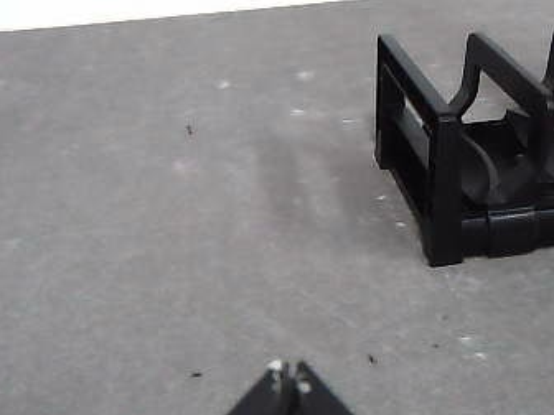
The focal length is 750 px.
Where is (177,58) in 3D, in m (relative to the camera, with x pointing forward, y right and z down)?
(0.653, -0.086, -0.129)

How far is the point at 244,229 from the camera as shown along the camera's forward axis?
40.3 centimetres

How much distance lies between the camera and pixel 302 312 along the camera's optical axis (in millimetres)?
339

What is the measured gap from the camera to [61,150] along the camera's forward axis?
50.2 centimetres

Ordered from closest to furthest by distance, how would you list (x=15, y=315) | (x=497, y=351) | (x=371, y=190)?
1. (x=497, y=351)
2. (x=15, y=315)
3. (x=371, y=190)

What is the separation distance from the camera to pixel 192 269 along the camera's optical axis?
37.3 cm

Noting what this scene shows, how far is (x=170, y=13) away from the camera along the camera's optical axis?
0.771 metres

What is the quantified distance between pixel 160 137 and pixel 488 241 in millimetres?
244

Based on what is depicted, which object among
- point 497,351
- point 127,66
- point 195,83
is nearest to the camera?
point 497,351

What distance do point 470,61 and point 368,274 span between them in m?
0.150

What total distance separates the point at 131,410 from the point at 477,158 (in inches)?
8.84

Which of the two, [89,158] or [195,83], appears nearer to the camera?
[89,158]

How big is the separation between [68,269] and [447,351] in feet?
0.629

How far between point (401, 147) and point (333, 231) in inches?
2.68

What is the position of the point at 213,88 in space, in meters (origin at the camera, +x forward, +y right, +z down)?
(0.586, -0.049, -0.093)

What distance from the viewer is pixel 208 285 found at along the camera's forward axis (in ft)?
1.183

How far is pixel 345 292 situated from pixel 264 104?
23.9 centimetres

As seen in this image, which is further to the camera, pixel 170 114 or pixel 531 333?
pixel 170 114

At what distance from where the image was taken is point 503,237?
1.188 ft

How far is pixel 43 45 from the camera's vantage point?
70.5 centimetres

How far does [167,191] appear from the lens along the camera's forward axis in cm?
44.5

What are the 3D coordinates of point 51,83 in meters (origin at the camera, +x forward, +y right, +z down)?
(0.614, -0.182, -0.100)
